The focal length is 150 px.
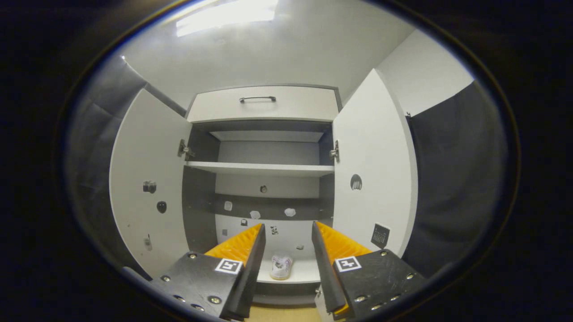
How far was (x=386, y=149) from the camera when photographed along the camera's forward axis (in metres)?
0.165

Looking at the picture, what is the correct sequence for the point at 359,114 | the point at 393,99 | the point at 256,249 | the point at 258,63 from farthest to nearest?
the point at 258,63
the point at 359,114
the point at 393,99
the point at 256,249

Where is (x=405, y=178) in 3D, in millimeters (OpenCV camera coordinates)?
(137, 18, 124)

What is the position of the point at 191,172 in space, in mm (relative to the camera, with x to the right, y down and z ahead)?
(-341, 34, 426)

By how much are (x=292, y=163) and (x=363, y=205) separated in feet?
1.476

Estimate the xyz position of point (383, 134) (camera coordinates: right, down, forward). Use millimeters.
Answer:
(139, -48, 169)

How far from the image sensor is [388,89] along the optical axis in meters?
0.141

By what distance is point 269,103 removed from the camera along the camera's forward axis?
15.87 inches

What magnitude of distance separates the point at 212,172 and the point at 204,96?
38.0cm

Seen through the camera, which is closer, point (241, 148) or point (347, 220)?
point (347, 220)

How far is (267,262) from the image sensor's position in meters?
0.472

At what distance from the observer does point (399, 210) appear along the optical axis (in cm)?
12.5

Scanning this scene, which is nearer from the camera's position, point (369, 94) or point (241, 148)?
point (369, 94)

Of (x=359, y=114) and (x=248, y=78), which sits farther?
(x=248, y=78)

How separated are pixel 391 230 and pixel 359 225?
0.089 m

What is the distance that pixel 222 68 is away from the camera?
98.3 centimetres

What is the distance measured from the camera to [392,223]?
0.131 meters

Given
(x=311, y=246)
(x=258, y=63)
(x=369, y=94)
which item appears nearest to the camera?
(x=369, y=94)

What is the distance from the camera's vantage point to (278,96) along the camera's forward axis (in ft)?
1.347

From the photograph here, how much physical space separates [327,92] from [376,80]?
0.955ft

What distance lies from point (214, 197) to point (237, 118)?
452 mm

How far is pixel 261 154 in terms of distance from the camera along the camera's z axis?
2.131ft

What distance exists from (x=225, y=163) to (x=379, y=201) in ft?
1.287
